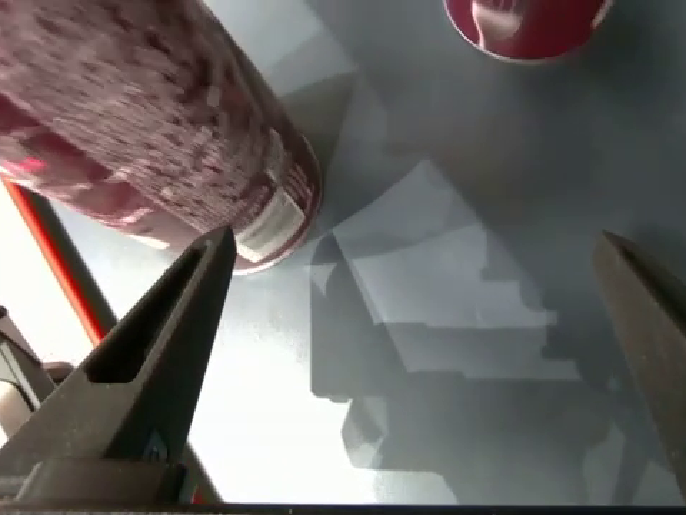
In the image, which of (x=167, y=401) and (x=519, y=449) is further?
(x=519, y=449)

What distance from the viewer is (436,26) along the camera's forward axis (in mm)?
213

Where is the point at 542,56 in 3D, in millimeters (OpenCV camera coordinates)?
(77, -78, 175)

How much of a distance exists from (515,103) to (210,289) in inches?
6.32

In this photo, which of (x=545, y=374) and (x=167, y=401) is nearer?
(x=167, y=401)

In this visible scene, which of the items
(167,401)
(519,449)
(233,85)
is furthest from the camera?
(519,449)

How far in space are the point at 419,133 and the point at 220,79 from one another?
0.114 metres

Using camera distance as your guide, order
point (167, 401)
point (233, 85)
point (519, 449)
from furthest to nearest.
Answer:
point (519, 449) > point (233, 85) > point (167, 401)

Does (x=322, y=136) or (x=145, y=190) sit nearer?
(x=145, y=190)

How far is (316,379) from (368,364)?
0.84 inches

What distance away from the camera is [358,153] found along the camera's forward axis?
20.4 centimetres

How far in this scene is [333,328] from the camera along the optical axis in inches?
7.48

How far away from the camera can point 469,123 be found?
20.2 centimetres

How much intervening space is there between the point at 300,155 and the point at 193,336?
9.2 centimetres

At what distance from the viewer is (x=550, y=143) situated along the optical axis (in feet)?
0.643

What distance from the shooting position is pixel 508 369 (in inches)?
7.04

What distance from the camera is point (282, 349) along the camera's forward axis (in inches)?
7.51

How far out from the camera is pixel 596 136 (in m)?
0.194

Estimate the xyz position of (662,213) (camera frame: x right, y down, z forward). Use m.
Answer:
(0.133, -0.018, 0.184)

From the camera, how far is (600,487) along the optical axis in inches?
6.53

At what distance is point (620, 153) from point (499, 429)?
0.127 metres

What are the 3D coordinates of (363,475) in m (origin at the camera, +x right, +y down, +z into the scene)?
(0.008, 0.083, 0.177)

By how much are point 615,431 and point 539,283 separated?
0.062 metres
